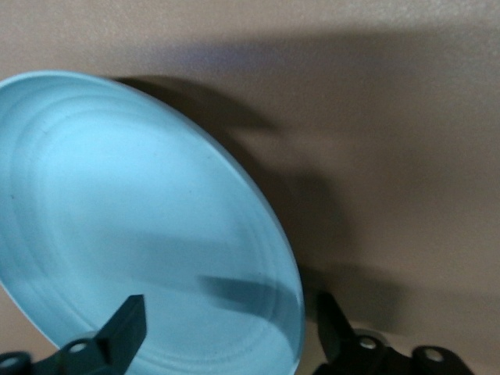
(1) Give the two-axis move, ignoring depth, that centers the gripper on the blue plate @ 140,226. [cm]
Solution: left 5.1 centimeters, up 3.8 centimeters
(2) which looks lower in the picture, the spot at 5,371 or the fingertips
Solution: the spot at 5,371
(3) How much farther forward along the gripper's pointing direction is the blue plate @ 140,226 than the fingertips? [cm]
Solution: 0.8 centimeters
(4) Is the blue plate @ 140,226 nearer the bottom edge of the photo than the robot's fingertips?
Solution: no
